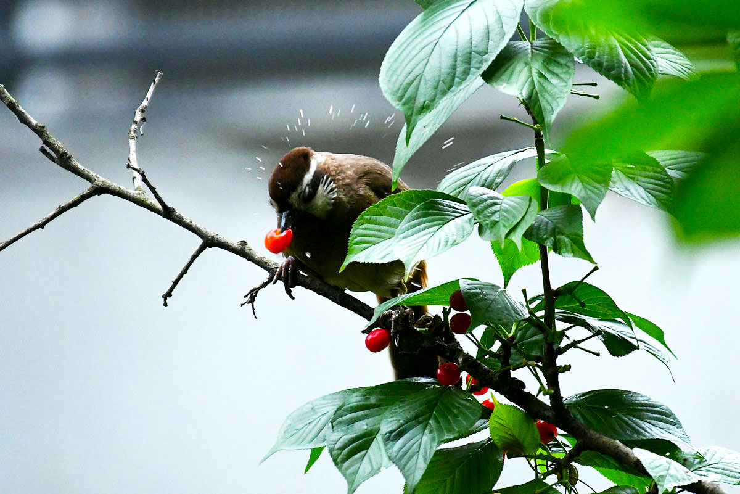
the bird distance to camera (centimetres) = 52
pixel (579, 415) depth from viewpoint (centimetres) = 36
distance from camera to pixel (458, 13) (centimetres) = 33
